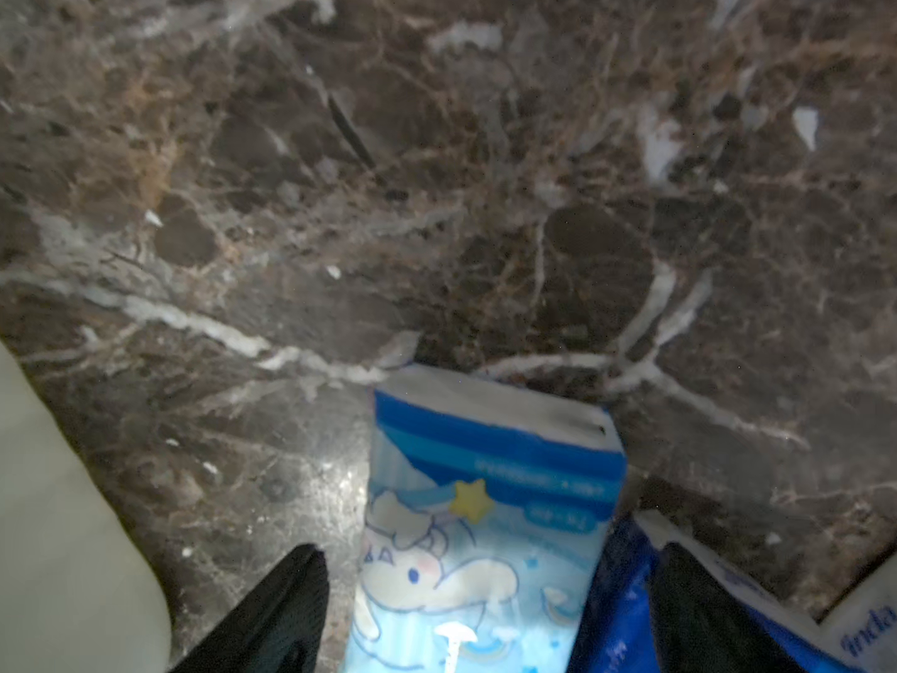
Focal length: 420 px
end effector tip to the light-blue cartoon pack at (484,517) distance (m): 0.015
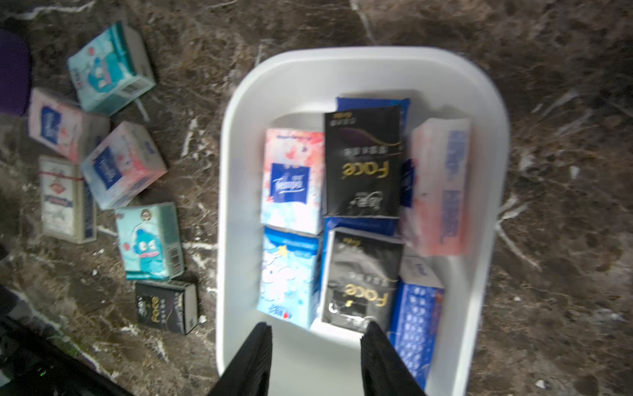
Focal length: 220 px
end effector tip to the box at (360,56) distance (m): 0.130
